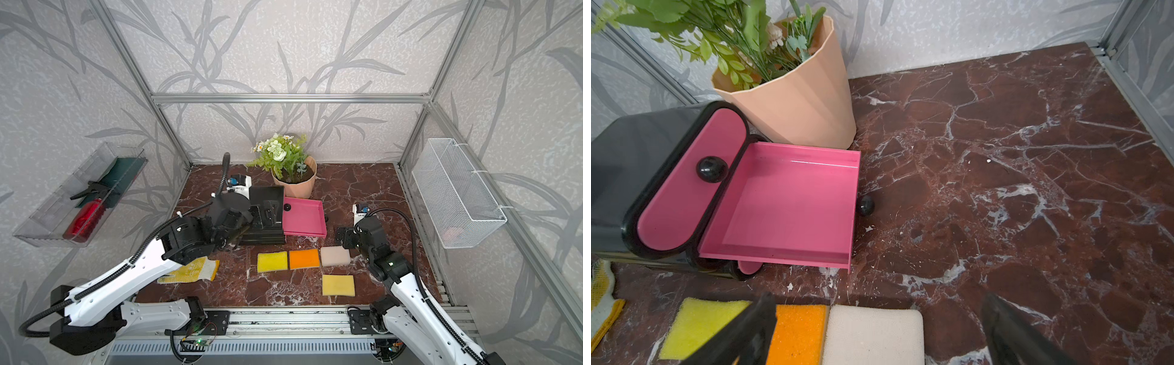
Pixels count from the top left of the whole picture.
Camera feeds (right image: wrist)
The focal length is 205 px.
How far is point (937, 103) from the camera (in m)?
0.43
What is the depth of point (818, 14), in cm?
31.8
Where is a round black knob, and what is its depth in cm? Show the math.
Position in the image: (712, 169)
Edge pixels: (712, 156), (712, 183)
Apparent size = 183 - 156 = 27 px
True size: about 3.0 cm
Depth = focal length * true size / apparent size = 205 * 3.0 / 27 = 22.8 cm
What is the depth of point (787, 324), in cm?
26.3
